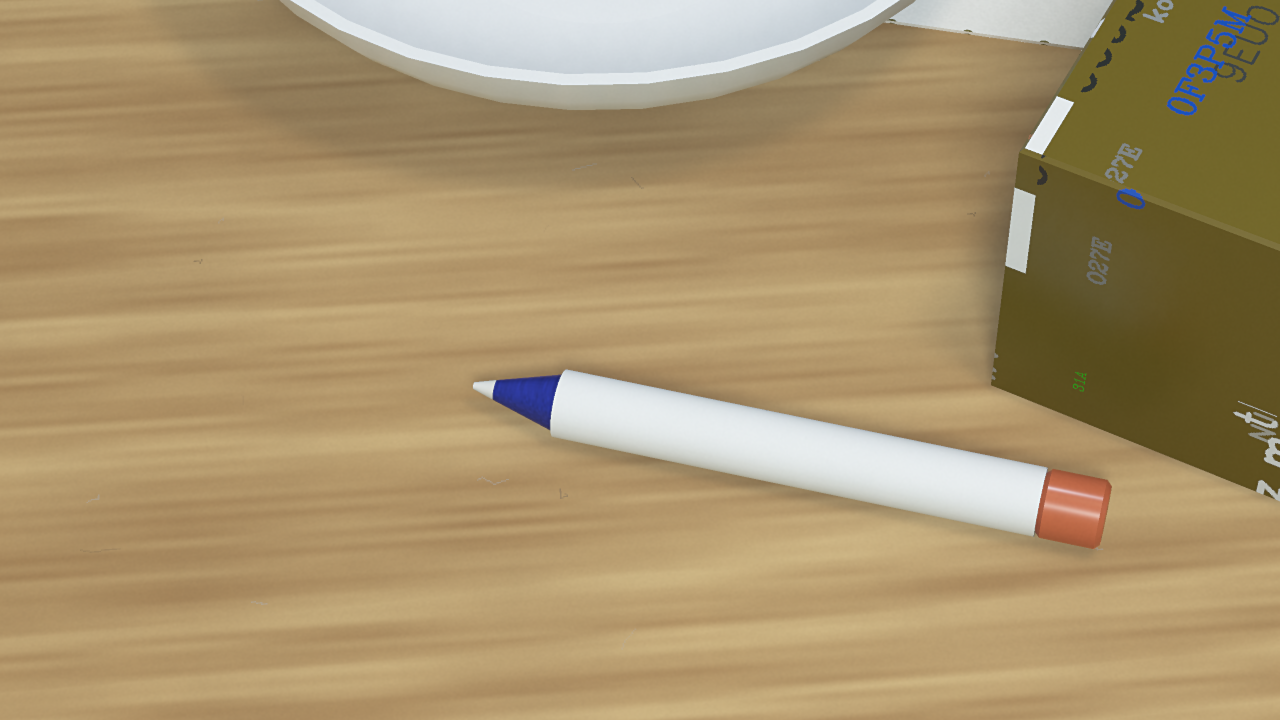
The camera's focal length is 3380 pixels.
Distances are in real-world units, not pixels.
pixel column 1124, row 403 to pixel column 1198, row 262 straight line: 1.9 in
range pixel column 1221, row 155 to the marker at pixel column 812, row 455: 3.8 in
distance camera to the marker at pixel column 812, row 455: 25.6 in
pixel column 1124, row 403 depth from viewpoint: 25.9 in
